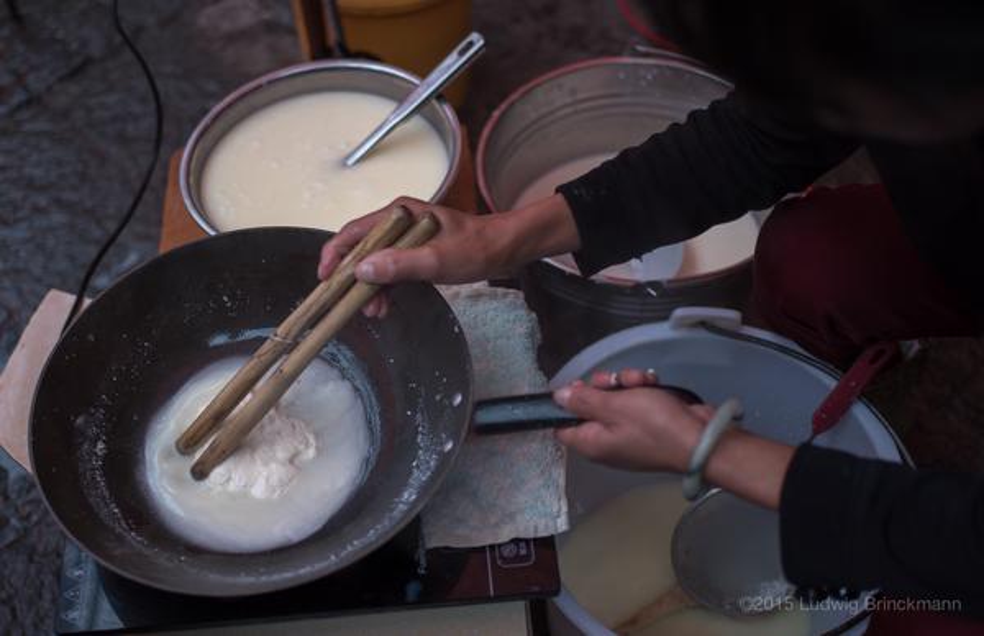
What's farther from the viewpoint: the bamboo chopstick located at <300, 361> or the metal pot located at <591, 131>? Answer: the metal pot
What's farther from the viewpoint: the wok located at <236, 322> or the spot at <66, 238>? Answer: the spot at <66, 238>
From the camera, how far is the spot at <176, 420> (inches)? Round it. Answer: approximately 39 in
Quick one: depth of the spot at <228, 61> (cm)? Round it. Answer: approximately 176 cm
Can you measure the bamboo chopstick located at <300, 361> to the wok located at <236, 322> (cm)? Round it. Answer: approximately 14 cm
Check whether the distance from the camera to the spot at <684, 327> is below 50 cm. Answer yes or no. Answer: no
